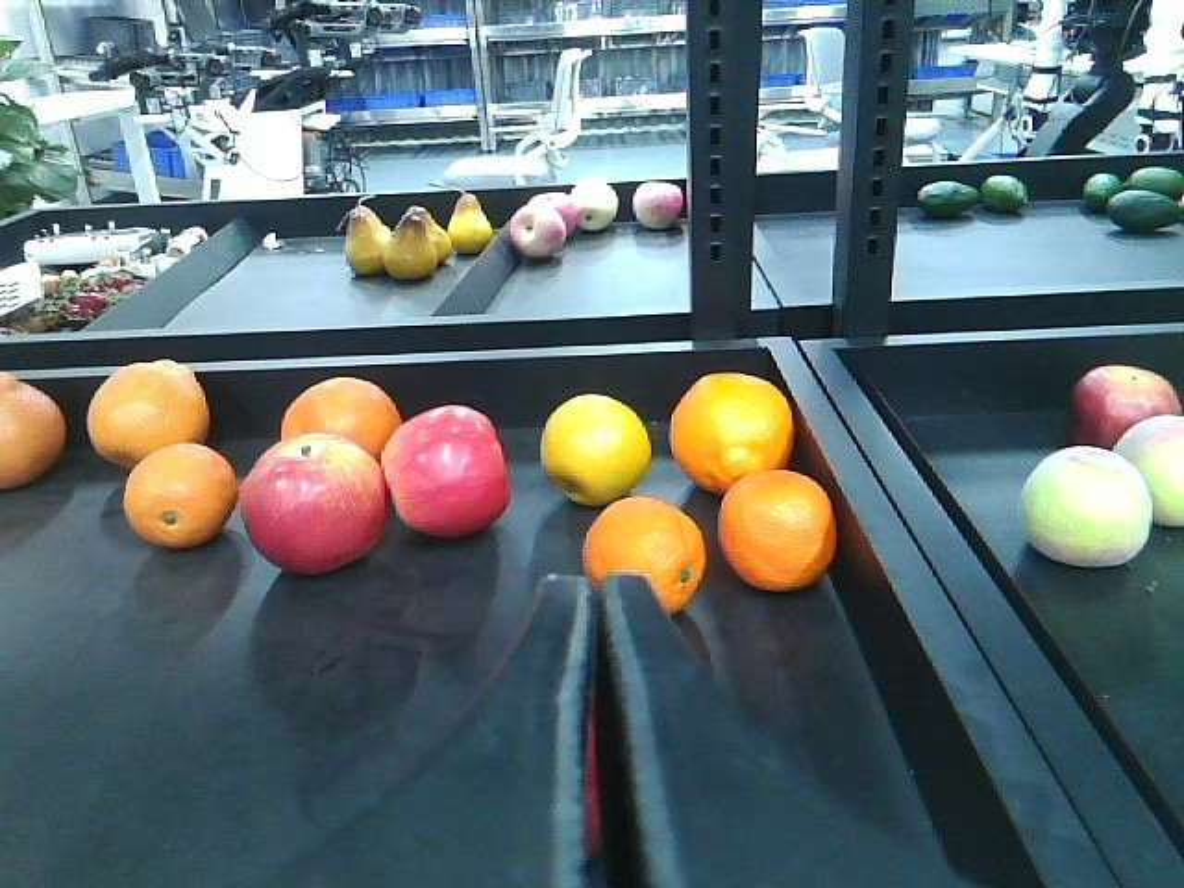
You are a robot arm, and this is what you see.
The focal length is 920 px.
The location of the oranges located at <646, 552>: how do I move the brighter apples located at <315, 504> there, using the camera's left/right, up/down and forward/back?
Right: 20.8 cm; down: 2.3 cm; back: 5.8 cm
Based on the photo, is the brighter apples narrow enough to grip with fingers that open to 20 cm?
Yes
